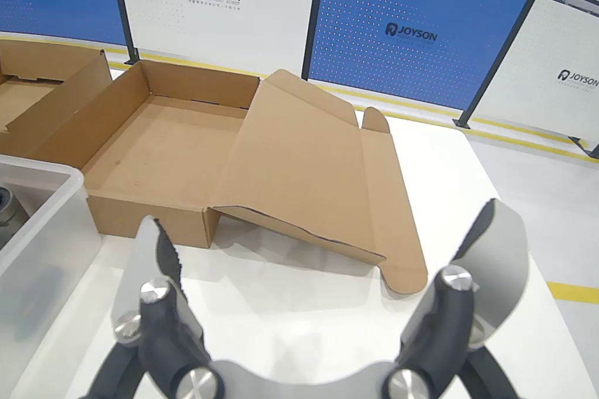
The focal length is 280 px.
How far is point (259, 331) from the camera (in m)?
0.263
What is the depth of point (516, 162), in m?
2.095
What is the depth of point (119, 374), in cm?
7.3
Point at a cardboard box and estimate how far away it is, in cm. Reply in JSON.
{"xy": [170, 143], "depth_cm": 42.7}
